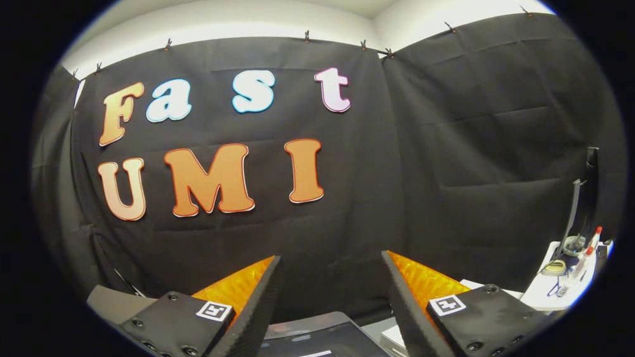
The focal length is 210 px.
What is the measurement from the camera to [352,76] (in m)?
1.03

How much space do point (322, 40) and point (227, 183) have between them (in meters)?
1.07

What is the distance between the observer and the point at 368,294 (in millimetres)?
1029

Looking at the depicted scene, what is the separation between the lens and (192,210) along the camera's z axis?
773 millimetres

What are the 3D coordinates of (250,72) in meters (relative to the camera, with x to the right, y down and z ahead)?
(-0.339, -0.594, 0.850)

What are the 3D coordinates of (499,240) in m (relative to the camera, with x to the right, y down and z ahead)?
(0.811, 0.330, 0.616)

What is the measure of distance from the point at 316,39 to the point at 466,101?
0.94m

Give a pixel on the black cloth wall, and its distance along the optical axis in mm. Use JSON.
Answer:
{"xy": [456, 161], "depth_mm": 810}

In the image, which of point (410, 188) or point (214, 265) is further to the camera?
point (410, 188)

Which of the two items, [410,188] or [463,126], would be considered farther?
[410,188]

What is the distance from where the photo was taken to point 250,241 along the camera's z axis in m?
0.86

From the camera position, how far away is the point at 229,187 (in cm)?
82.0

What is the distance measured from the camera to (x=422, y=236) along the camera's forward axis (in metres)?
0.98

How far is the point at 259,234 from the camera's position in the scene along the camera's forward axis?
867mm

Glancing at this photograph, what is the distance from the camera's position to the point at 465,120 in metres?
0.75

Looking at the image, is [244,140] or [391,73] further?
[391,73]

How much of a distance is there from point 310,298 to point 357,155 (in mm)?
908

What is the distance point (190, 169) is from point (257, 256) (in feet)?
1.75
